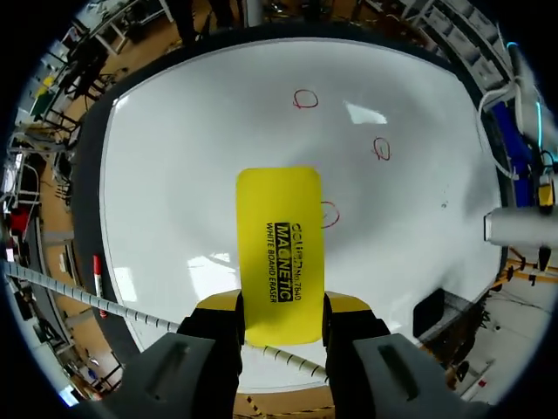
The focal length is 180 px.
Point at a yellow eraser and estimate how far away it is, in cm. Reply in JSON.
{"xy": [277, 200], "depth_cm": 9.5}
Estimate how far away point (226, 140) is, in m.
0.21
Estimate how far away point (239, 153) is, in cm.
20.6
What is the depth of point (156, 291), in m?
0.20
